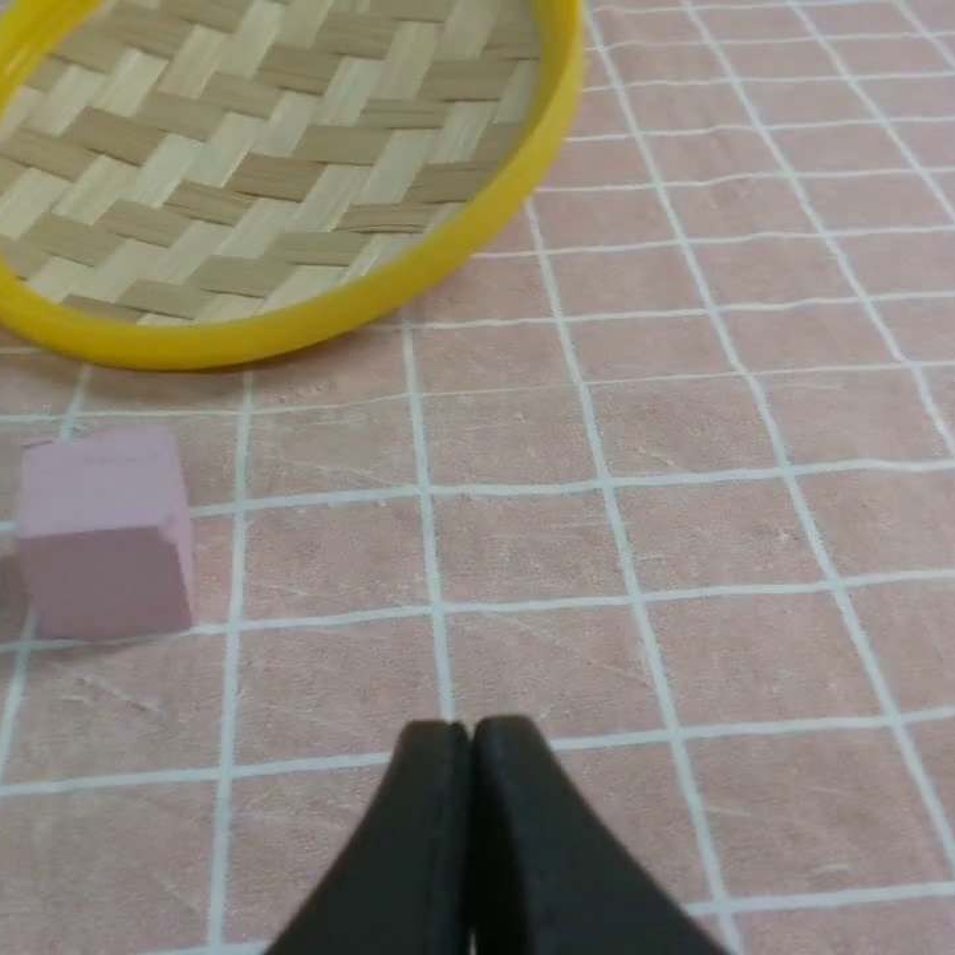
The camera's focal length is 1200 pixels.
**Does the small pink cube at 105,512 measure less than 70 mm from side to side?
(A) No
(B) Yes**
(B)

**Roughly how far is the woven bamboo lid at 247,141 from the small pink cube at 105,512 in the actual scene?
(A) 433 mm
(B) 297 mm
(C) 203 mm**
(C)

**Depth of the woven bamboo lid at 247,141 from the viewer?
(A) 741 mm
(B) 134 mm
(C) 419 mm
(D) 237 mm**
(C)

